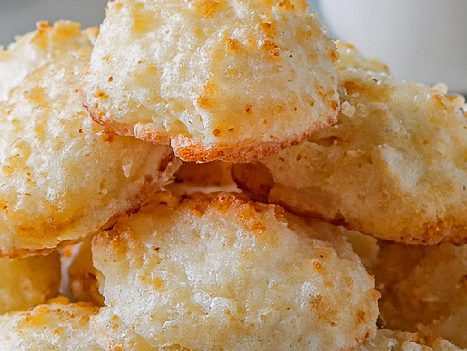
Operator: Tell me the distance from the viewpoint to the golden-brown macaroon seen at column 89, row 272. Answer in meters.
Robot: Depth: 0.279m.
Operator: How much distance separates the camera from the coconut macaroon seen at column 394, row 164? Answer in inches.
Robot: Its depth is about 10.2in.
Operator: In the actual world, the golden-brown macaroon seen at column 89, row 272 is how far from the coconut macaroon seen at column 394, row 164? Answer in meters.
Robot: I'd say 0.059m.
